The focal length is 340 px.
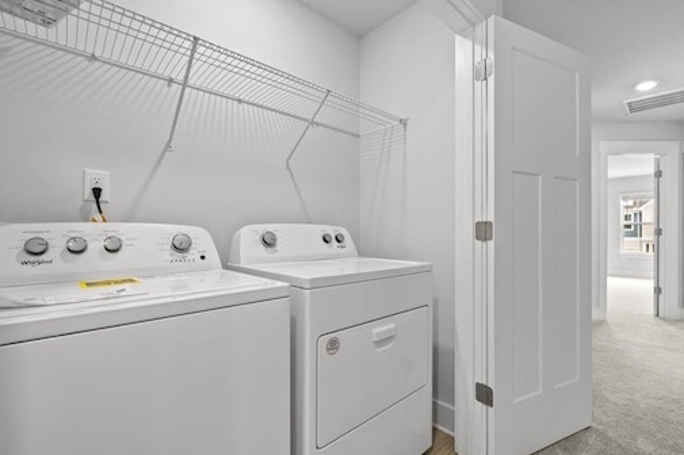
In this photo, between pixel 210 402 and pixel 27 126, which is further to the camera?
pixel 27 126

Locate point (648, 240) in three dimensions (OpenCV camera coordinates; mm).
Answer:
(6932, 306, 7294)

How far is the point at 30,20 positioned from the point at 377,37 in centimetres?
166

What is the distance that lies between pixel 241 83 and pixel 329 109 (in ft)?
1.78

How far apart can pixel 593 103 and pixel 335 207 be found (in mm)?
3252

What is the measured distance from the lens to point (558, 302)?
1.55 metres

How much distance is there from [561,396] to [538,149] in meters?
1.16

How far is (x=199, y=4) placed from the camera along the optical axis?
163 cm

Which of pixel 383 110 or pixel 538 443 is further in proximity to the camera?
pixel 383 110

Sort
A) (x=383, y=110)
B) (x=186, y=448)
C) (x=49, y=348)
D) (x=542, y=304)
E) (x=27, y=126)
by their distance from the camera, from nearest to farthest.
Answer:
(x=49, y=348) < (x=186, y=448) < (x=27, y=126) < (x=542, y=304) < (x=383, y=110)

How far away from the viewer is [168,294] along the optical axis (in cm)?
87

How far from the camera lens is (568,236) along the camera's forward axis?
5.23 feet

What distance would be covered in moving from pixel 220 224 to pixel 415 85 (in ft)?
4.25

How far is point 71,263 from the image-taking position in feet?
3.65

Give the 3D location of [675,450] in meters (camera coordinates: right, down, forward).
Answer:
(1.52, 1.02, 1.42)

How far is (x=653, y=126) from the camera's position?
12.9 feet

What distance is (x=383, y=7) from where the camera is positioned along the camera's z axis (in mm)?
2038

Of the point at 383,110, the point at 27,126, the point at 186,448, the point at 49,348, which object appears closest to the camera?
the point at 49,348

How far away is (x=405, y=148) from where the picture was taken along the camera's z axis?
198 centimetres

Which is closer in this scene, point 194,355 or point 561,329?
point 194,355

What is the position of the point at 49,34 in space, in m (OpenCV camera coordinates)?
(-1.00, -0.66, 1.28)

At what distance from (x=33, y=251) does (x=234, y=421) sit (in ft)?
2.57

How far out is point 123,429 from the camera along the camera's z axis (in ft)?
2.42
